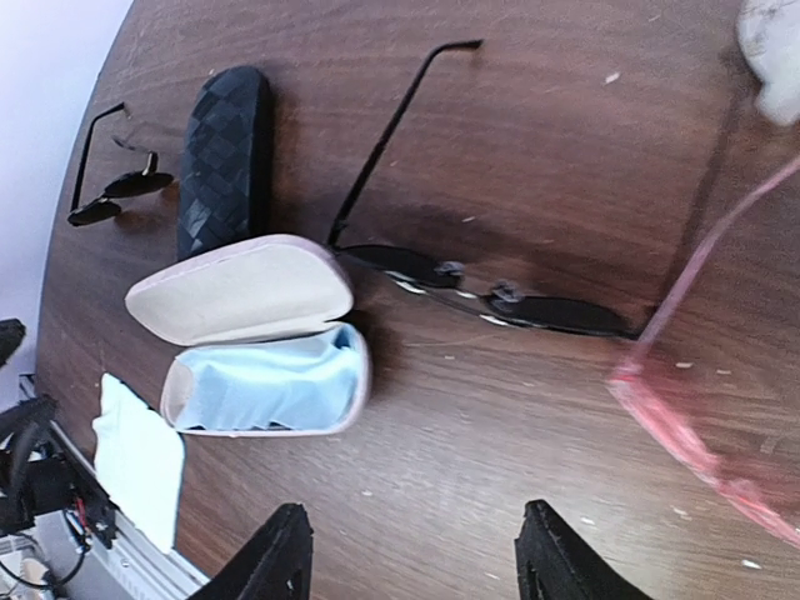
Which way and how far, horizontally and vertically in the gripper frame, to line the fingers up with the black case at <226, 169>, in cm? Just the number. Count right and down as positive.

[-11.3, -6.4]

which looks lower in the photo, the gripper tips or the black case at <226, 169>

the gripper tips

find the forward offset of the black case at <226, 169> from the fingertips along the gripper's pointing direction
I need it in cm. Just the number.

18.7

